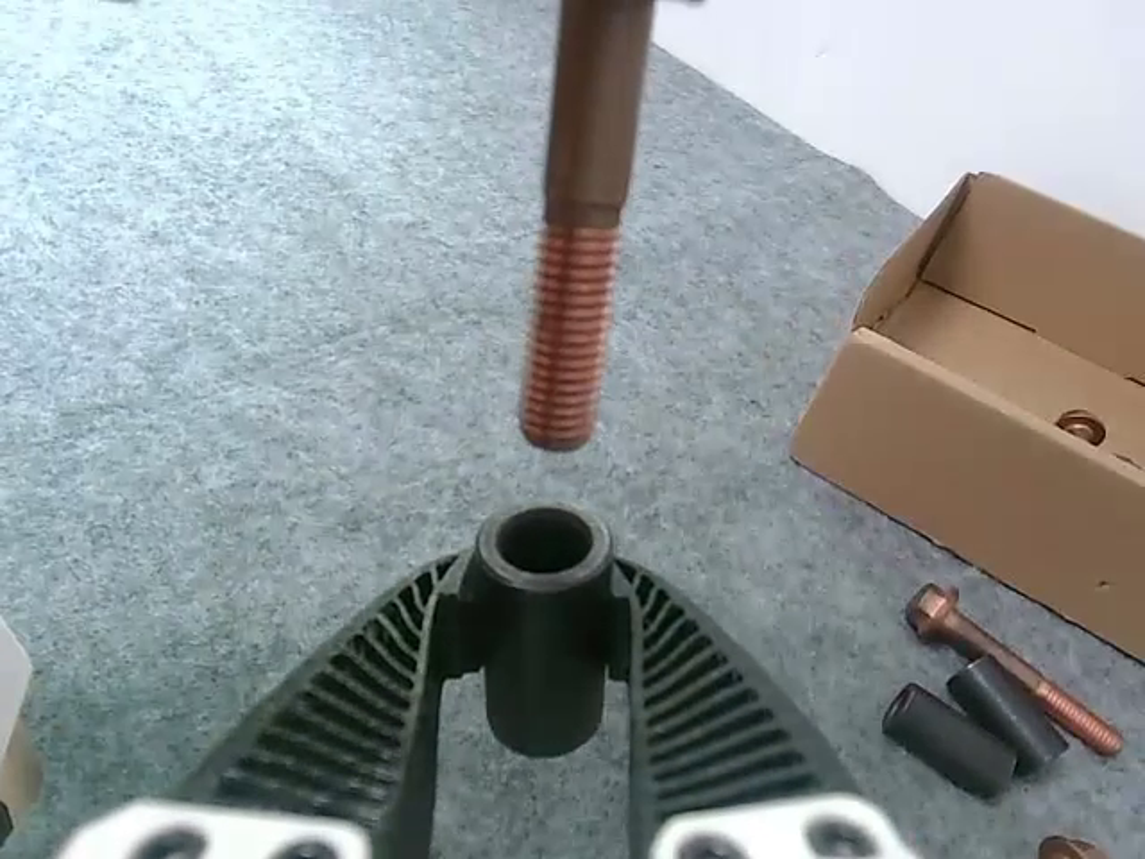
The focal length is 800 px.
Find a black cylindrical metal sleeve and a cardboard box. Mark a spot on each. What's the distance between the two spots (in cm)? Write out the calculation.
Black cylindrical metal sleeve: at (959, 750), depth ≈ 24.0 cm
Cardboard box: at (999, 323), depth ≈ 43.1 cm
Offset in the image plane ≈ 18.7 cm
Depth offset = 43.1 − 24.0 = 19.1 cm
Straight-line distance = √(offset in the image plane² + depth offset²) = √(18.7² + 19.1²) = 26.7 cm
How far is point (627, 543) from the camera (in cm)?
28.7
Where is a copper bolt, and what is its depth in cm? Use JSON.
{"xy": [936, 618], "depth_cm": 27.3}
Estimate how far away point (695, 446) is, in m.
0.33
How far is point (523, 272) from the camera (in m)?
0.38
